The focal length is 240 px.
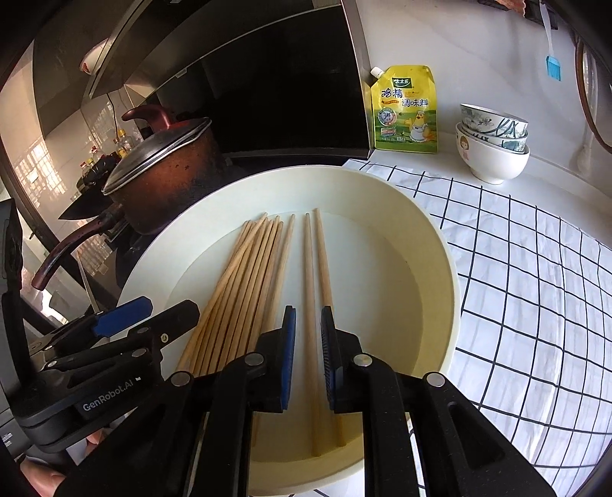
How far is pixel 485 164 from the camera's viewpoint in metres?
0.251

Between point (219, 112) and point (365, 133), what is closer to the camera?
point (365, 133)

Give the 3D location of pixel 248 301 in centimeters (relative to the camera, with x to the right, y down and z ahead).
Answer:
(-5.3, 3.6, 20.8)

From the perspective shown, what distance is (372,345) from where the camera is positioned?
6.41 inches

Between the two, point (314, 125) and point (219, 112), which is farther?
point (219, 112)

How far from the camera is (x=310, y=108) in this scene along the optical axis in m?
0.378

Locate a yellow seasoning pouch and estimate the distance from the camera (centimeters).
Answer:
(405, 107), 33.9 centimeters

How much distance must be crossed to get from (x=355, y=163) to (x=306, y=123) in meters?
0.147

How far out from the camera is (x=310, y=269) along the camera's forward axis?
0.720 ft

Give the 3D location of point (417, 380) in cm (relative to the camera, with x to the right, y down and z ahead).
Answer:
(3.9, 4.2, 6.9)

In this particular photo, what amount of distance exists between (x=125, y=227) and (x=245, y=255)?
519mm

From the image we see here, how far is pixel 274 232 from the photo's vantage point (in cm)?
26.2

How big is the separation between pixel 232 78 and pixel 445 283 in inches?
21.30

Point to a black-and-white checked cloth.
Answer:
[517, 287]

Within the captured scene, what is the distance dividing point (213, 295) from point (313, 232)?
0.124 metres

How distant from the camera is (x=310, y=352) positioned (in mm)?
170

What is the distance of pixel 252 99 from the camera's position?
408mm

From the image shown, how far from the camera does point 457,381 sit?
5.63 inches

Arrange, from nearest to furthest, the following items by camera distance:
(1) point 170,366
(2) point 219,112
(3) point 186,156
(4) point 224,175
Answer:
1. (1) point 170,366
2. (3) point 186,156
3. (4) point 224,175
4. (2) point 219,112
